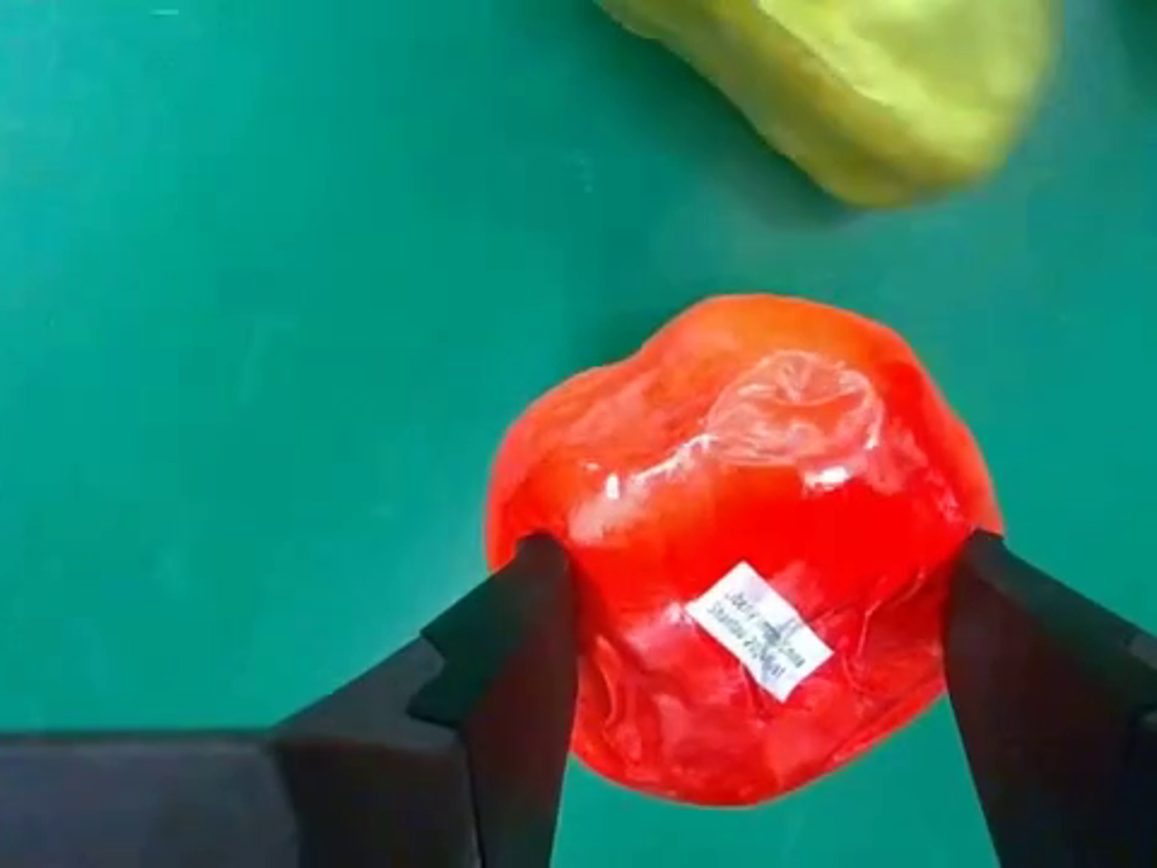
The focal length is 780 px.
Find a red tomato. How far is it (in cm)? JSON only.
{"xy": [762, 447], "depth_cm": 9.5}
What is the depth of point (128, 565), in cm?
18.8
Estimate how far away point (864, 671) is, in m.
0.10
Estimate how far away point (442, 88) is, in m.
0.16
